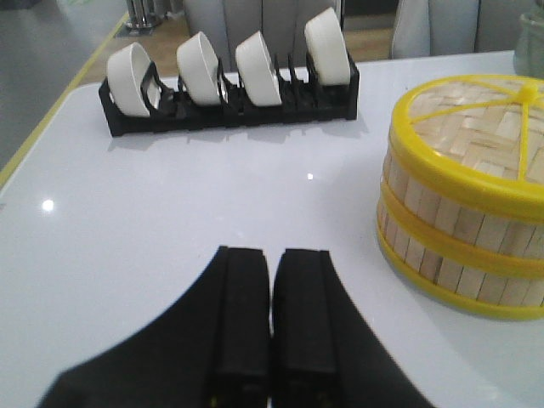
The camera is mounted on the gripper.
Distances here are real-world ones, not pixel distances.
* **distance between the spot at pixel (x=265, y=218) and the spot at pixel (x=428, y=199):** 20.9 centimetres
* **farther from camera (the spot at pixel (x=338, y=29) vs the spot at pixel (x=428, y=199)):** The spot at pixel (x=338, y=29)
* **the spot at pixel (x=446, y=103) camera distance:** 40.4 centimetres
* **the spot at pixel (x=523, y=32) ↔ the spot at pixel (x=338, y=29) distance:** 32.9 centimetres
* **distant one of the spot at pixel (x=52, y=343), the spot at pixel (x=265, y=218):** The spot at pixel (x=265, y=218)
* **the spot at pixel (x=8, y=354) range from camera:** 37.8 centimetres
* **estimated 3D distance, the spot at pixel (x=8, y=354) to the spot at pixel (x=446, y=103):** 46.8 centimetres
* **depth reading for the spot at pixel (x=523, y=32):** 70.8 centimetres
